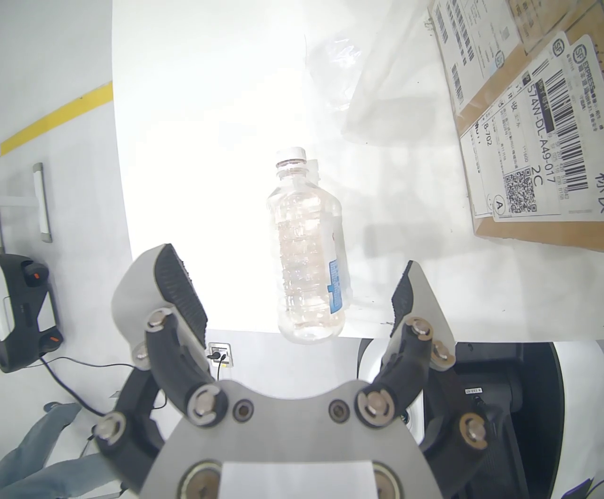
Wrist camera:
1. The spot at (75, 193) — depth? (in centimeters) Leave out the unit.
125.8
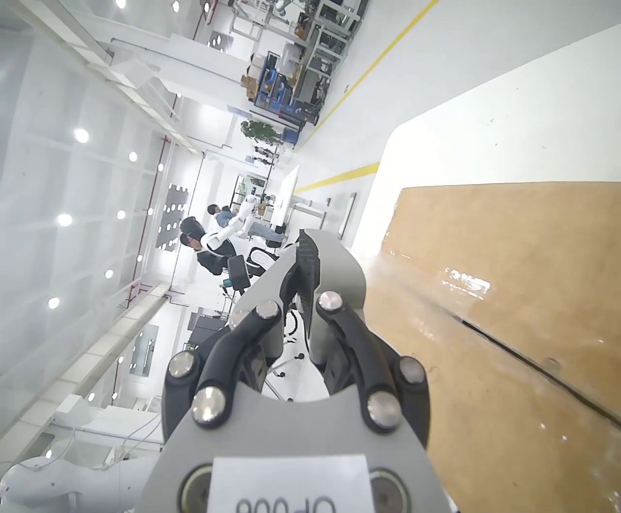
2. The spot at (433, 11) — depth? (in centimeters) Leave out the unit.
166.2
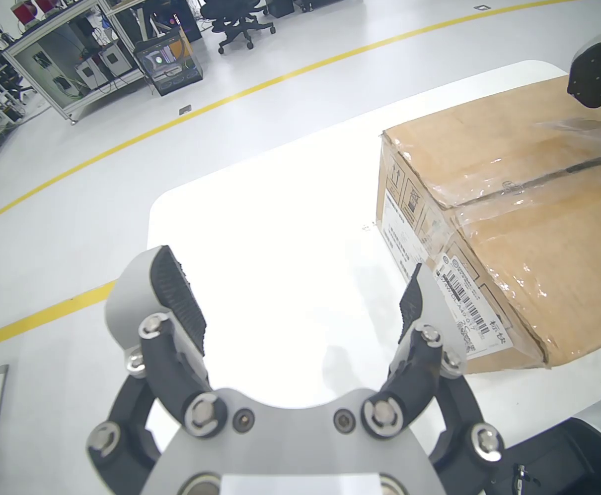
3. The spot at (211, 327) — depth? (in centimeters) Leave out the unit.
35.1
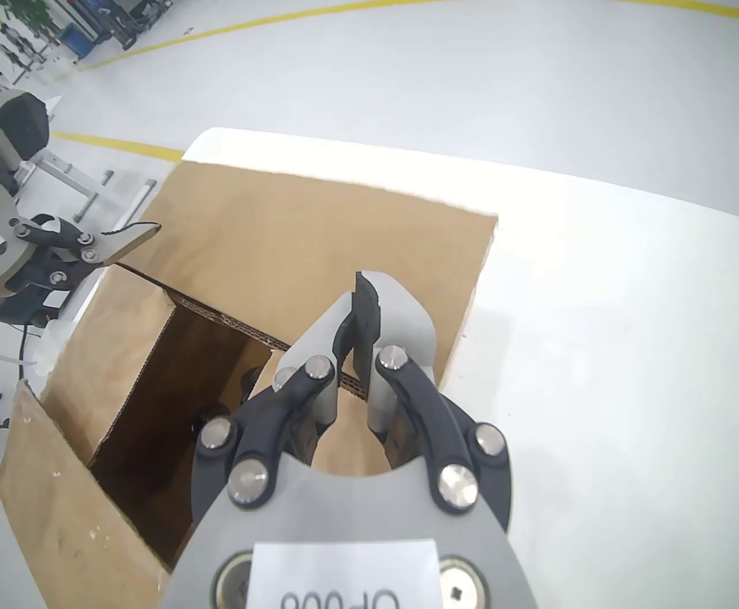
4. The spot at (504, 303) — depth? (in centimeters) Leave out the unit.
27.1
